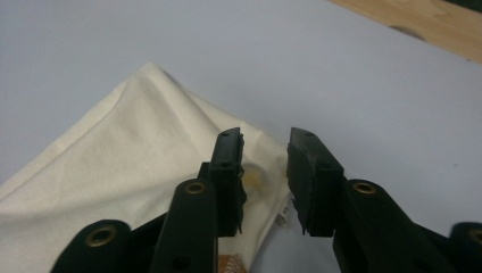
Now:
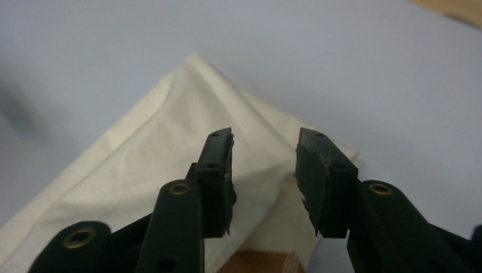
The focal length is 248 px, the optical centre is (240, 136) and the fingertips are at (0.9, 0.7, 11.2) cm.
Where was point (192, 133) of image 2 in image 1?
[138, 140]
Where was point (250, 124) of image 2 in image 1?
[199, 129]
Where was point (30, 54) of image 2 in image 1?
out of view
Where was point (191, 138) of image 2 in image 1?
[137, 144]
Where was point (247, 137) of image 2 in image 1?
[194, 141]
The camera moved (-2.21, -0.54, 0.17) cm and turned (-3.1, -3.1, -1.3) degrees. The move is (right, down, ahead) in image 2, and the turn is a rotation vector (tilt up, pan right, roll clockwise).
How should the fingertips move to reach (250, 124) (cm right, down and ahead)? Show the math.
Same point in image 1: (199, 129)
Lens distortion: small
Without the rotation = (199, 129) rotated by (3.1, 3.1, 1.3) degrees = (213, 115)
Parallax in x = 213 − 250 = -37 px
Pixels from centre = 213 − 240 = -27 px
Depth = (focal length × move right − pixels from centre × move ahead) / parallax = (248 × (-2.21) − (-27) × 0.17) / (-37) = (-548.08 − (-4.59)) / (-37) = -543.49 / (-37) = 14.7 cm
Right of the camera = (x − centre x) × depth / focal length = (250 − 240) × 14.7 / 248 = 0.6 cm
Down from the camera = (y − centre y) × depth / focal length = (124 − 136) × 14.7 / 248 = -0.7 cm
Offset = (right, down, depth) − fingertips = (0.6, -0.7, 14.7) − (0.9, 0.7, 11.2) = (-0.3, -1.4, 3.5) cm
Between the fingers? no
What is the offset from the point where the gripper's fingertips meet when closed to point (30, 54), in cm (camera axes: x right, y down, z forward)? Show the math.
Same point in image 1: out of view, so can't triangulate
Depth ≈ 20.3 cm
Right of the camera ≈ -17.4 cm
Down from the camera ≈ -6.8 cm
Offset = (right, down, depth) − fingertips = (-17.4, -6.8, 20.3) − (0.9, 0.7, 11.2) = (-18.3, -7.5, 9.1) cm
Between the fingers? no
